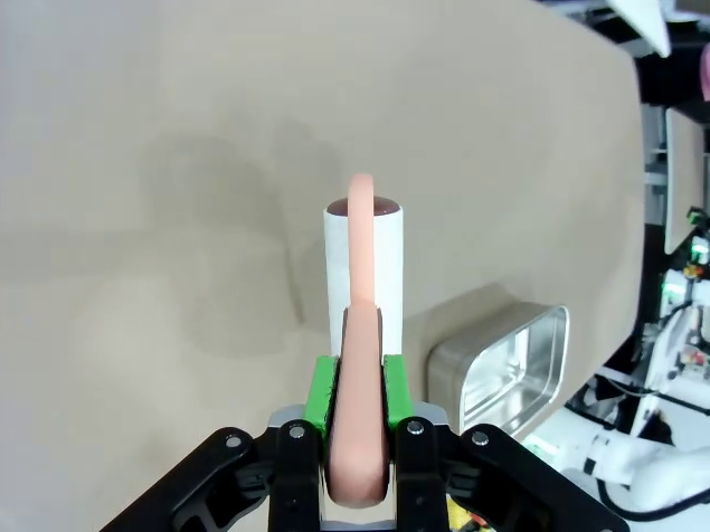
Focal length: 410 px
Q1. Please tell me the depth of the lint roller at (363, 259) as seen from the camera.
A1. 6.9in

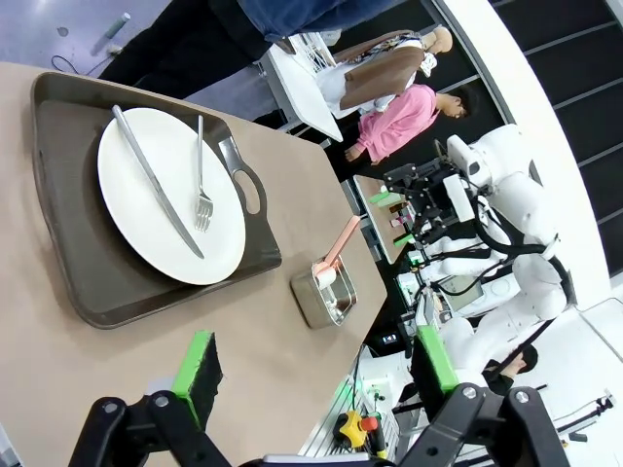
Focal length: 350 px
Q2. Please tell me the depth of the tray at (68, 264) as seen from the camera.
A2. 10.9in

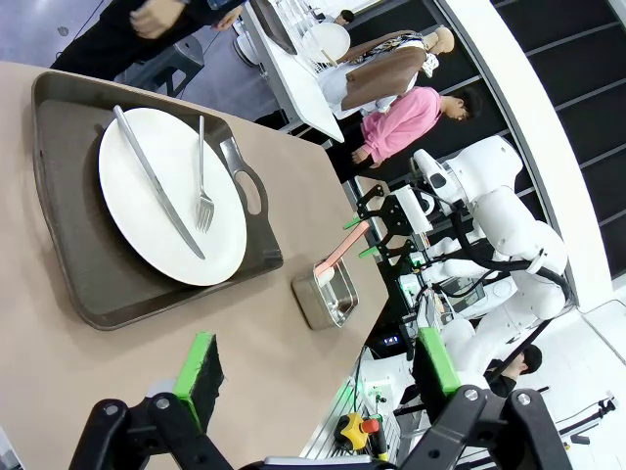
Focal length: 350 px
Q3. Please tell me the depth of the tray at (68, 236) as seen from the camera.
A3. 11.3in

